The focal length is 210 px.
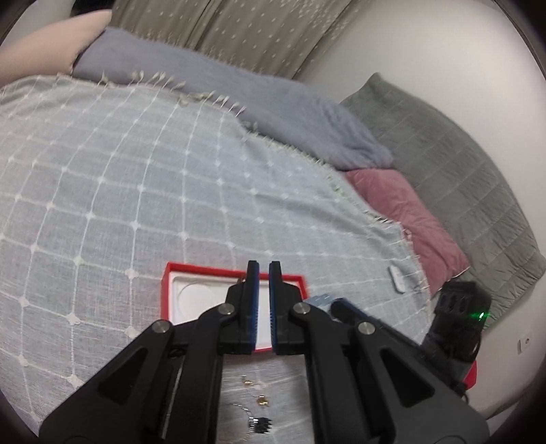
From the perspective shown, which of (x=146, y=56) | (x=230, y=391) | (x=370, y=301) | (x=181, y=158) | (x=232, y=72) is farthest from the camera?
(x=232, y=72)

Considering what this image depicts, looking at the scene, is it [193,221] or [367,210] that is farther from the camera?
[367,210]

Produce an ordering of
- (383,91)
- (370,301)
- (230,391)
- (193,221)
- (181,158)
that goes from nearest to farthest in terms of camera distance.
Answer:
(230,391)
(193,221)
(181,158)
(370,301)
(383,91)

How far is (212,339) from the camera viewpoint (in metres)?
0.06

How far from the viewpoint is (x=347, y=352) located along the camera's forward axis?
2.39 inches

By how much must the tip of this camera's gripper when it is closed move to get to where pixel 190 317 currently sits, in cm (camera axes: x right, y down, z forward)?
(-7.3, 6.6, 5.0)

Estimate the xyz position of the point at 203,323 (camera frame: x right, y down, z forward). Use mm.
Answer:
(-23, 41, 70)

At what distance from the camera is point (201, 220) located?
0.31m

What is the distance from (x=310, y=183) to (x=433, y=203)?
0.72 m

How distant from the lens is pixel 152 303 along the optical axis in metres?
0.20

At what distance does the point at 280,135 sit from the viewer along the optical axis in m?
0.68

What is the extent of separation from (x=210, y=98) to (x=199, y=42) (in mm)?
1609

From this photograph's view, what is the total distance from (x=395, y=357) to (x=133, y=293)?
0.24 metres

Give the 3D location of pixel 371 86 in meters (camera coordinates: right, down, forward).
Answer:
(0.813, -0.974, 1.221)

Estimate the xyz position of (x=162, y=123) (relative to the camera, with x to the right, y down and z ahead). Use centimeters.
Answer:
(-23.8, -21.4, 41.8)

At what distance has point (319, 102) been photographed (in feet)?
3.63

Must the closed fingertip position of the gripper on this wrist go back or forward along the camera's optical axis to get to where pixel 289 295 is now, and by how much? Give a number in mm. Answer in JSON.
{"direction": "back", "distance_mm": 44}

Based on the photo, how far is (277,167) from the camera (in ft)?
1.80

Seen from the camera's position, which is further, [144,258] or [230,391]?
[144,258]

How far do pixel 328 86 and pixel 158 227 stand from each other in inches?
83.56

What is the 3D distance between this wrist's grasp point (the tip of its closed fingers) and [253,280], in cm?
3.2

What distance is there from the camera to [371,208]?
29.67 inches

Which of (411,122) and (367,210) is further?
(411,122)

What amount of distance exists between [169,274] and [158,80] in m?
0.56

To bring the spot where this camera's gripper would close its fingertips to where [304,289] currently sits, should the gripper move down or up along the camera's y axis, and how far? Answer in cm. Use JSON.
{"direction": "down", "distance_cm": 6.4}

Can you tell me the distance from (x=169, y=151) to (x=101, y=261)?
25.6 centimetres

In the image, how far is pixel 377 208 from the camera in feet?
2.46
